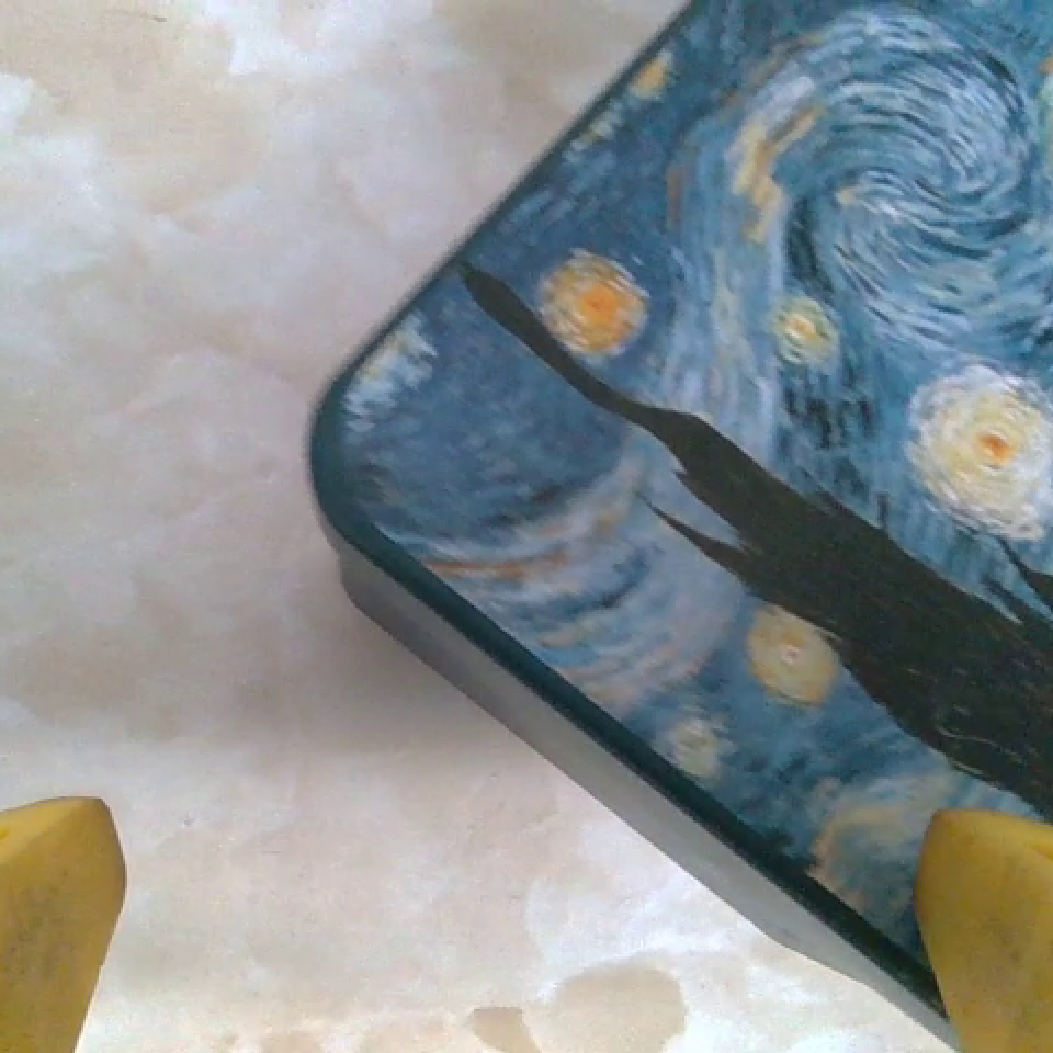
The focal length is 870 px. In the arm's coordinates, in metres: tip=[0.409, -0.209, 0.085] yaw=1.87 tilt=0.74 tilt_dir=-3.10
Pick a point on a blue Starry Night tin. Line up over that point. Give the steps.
Blue Starry Night tin: pixel (782, 466)
Where the gripper would land: (434, 810)
Gap right in the picture ≈ 0.030 m
Gap up in the picture ≈ 0.044 m
Picture right, in the arm's axes = (cos(yaw), sin(yaw)) = (cos(1.87), sin(1.87)) = (-0.295, 0.956)
Picture up, in the arm's axes = (-sin(yaw), cos(yaw)) = (-0.956, -0.295)
Move = gap right * picture right + gap up * picture up = 0.030 * (-0.295, 0.956) + 0.044 * (-0.956, -0.295) = (-0.051, 0.016) m
Goal = tip + move = (0.409, -0.209) + (-0.051, 0.016) = (0.358, -0.193) m
Length of the move = sqrt((-0.051)^2 + 0.016^2) = 0.053 m
Lined up to begin with (within 0.02 m)? 0.053 >= 0.02, so no
